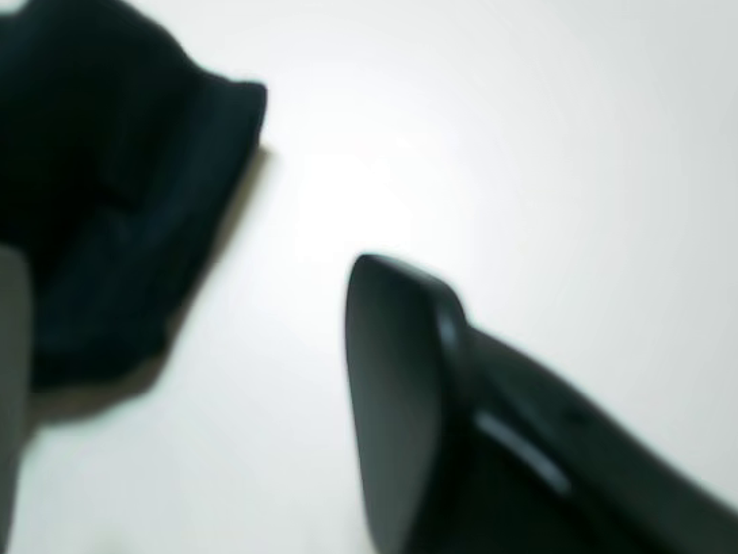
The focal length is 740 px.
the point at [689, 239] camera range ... 0.188 meters
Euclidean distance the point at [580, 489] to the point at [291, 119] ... 0.152 meters
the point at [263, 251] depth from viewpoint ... 0.190 meters
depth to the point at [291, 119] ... 0.204 meters
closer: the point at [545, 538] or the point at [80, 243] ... the point at [545, 538]
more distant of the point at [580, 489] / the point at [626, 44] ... the point at [626, 44]
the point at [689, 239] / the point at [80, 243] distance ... 0.144 meters
